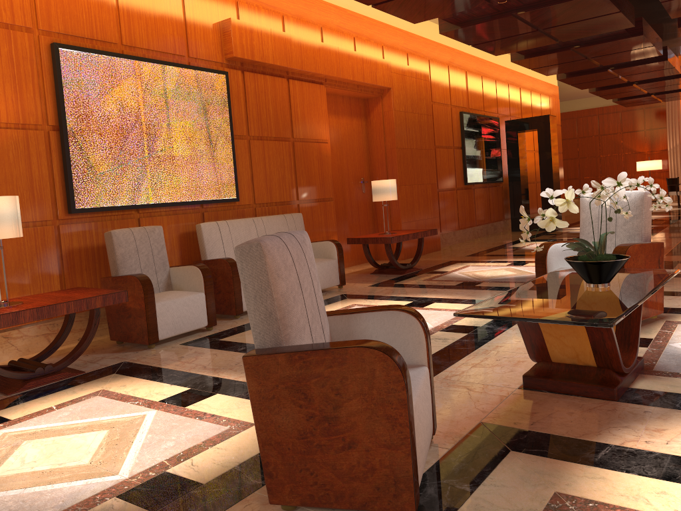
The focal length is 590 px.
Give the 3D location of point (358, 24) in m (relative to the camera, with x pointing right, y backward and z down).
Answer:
(0.27, -8.88, -3.13)

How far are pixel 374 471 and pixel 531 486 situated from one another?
2.03ft

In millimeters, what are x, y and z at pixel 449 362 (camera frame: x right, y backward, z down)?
(690, -3717, 822)

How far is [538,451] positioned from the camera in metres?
2.40

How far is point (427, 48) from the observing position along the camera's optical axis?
10704 mm

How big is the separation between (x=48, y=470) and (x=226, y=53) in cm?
505

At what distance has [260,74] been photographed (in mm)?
7093

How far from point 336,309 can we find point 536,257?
2015mm

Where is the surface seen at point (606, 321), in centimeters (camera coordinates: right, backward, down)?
(111, -245, 37)

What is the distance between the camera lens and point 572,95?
22.0 m

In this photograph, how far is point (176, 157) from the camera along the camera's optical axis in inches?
236

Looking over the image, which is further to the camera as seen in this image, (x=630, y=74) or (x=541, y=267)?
(x=630, y=74)

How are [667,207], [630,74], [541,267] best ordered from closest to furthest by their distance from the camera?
1. [667,207]
2. [541,267]
3. [630,74]

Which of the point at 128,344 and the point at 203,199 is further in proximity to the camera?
the point at 203,199

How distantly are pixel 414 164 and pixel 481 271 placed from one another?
2.83 metres

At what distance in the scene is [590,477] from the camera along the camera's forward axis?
84.9 inches

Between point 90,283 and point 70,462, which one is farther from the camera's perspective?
point 90,283

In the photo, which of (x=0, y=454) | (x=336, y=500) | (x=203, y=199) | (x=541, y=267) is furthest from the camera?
(x=203, y=199)

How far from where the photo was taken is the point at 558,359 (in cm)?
314

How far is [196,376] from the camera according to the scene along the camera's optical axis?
384 centimetres

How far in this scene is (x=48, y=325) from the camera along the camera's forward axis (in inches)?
196

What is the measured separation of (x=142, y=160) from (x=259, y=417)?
13.7 feet

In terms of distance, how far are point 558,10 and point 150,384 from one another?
684 centimetres
